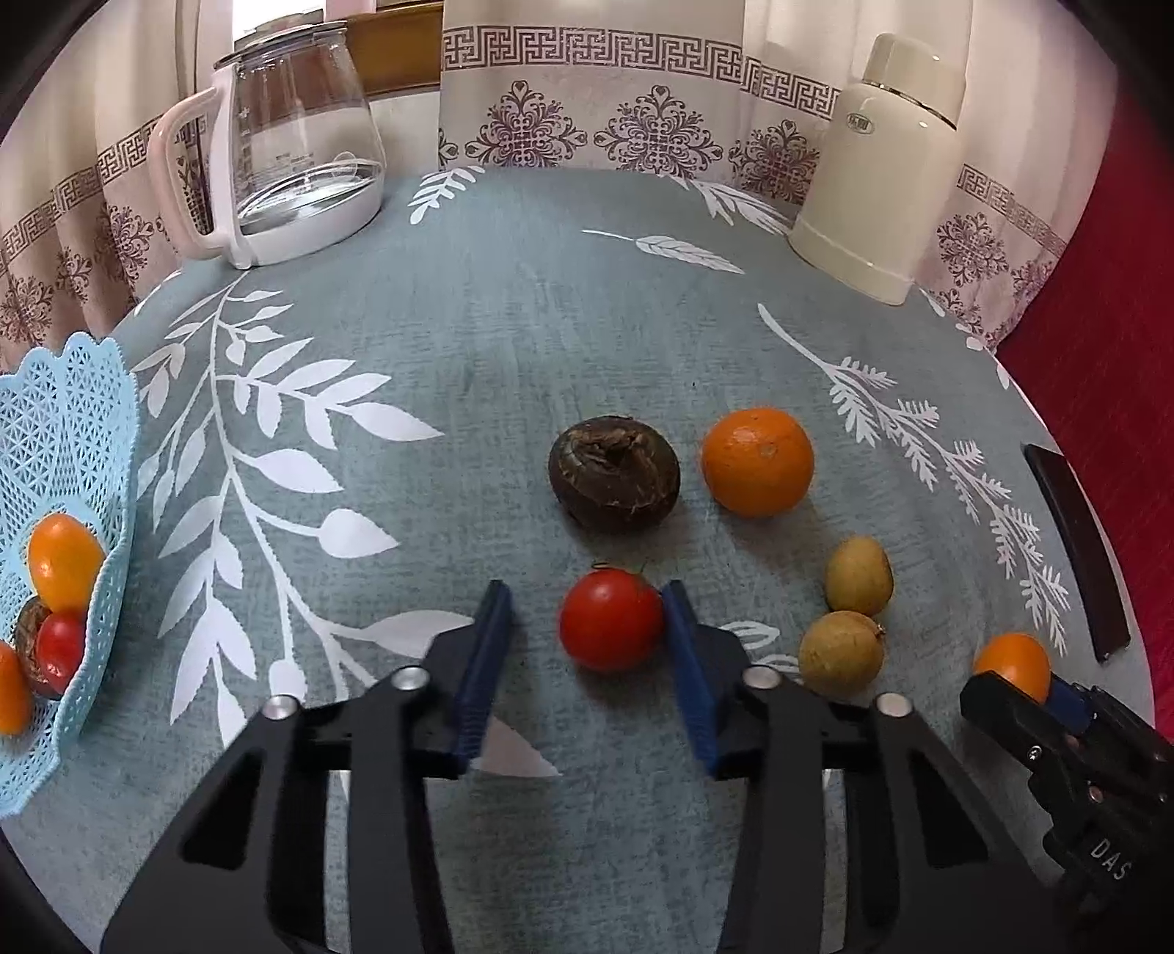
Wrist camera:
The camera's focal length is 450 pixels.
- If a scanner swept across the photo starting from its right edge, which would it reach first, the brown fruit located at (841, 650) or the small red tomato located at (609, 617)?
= the brown fruit
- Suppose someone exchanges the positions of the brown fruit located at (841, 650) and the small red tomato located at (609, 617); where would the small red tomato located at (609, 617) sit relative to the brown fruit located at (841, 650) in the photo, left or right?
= right
